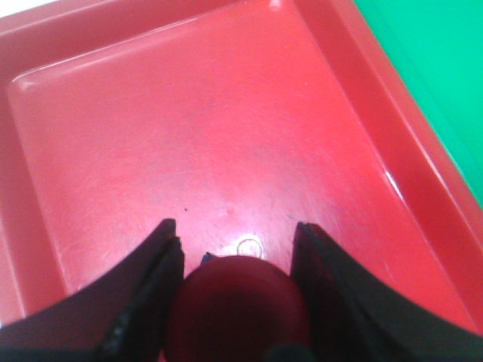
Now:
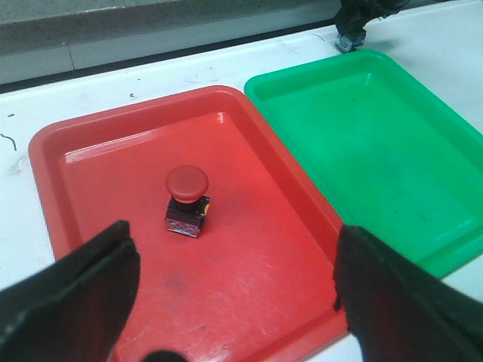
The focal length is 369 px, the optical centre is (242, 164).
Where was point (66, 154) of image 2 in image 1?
[17, 78]
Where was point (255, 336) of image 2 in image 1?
out of view
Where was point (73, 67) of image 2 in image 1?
out of view
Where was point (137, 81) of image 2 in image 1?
out of view
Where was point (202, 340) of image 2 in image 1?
out of view
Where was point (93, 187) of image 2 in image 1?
[66, 141]
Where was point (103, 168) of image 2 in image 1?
[81, 104]
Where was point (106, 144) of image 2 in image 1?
[83, 57]
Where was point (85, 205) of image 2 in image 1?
[54, 175]
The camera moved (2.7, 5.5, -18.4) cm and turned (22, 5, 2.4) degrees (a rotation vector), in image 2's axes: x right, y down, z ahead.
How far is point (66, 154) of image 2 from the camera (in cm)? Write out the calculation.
Match in image 1: (17, 78)
Lens distortion: small
Corrected for the turn = (17, 78) rotated by (-22, -5, -2.4) degrees = (-28, 232)
Shift in x = -28 - 66 = -94 px
Pixels from centre = -28 - 242 = -270 px
Depth = (focal length * move right - pixels from centre * move ahead) / shift = (369 * 2.7 - (-270) * (-18.4)) / (-94) = (996.3 - 4968) / (-94) = -3971.7 / (-94) = 42.3 cm
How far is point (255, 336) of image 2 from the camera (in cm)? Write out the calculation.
Match in image 1: out of view, so can't triangulate
Depth by eye ~ 32.4 cm
